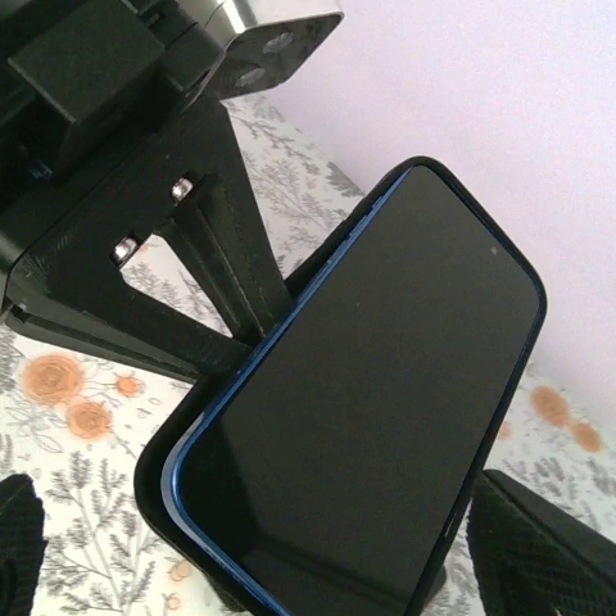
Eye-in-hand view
How far must the jaws travel forward to reach the level of the blue slab-shaped phone @ (358, 411)? No need to be exact.

About 0.05 metres.

